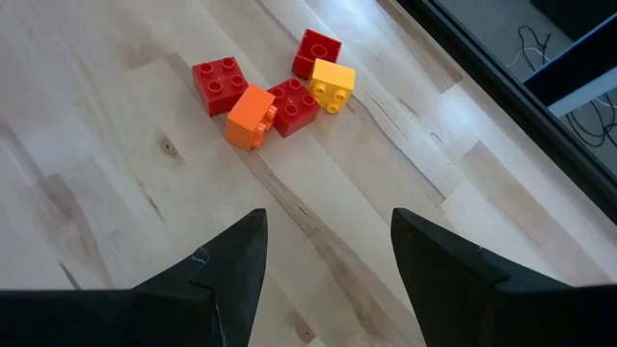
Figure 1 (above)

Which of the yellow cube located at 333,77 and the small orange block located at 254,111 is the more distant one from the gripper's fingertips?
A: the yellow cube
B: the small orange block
A

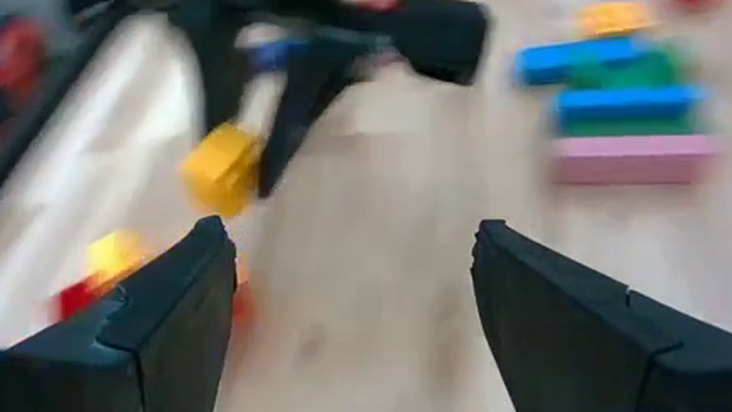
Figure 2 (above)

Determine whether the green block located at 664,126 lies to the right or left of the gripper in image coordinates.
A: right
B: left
A

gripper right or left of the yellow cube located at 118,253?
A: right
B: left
A

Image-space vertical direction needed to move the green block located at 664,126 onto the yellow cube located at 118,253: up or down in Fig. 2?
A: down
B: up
A

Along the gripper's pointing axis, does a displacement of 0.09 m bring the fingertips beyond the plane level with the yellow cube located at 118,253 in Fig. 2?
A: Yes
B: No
B

